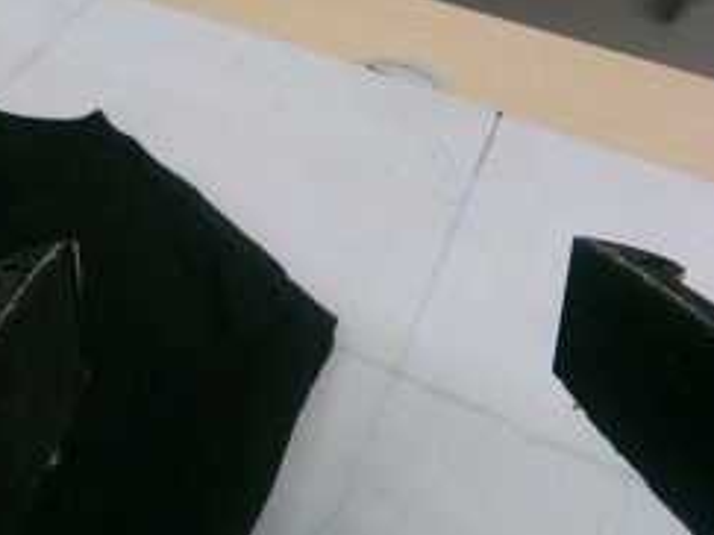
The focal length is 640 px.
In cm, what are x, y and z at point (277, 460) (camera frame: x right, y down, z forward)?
(-2.3, 5.4, 17.8)

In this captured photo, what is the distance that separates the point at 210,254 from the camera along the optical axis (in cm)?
21.3

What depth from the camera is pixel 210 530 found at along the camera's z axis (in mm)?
166

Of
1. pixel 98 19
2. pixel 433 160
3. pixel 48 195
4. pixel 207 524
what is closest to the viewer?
pixel 207 524

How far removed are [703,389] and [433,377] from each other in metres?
0.13

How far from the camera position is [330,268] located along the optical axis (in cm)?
22.6

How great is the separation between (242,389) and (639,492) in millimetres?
118

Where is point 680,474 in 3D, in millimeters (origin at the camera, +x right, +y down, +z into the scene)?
(39, 25, 85)

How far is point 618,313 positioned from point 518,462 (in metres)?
0.12

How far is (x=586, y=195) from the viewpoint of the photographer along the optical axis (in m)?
0.26

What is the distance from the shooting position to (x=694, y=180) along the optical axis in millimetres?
271

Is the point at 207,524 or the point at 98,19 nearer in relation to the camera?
the point at 207,524

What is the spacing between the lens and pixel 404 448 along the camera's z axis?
0.20 metres

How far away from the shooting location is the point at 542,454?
201 mm

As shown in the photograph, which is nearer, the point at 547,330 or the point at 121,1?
the point at 547,330

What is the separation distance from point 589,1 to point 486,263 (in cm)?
142.0

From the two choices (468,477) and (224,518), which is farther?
(468,477)

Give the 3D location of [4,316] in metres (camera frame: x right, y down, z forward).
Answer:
(-0.042, 0.006, 0.071)

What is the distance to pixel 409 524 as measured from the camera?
0.18m

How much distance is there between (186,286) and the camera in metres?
0.20

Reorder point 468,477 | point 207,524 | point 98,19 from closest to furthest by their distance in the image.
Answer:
1. point 207,524
2. point 468,477
3. point 98,19

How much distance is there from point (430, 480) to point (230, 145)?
0.14m

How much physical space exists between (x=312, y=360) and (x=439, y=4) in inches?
9.02
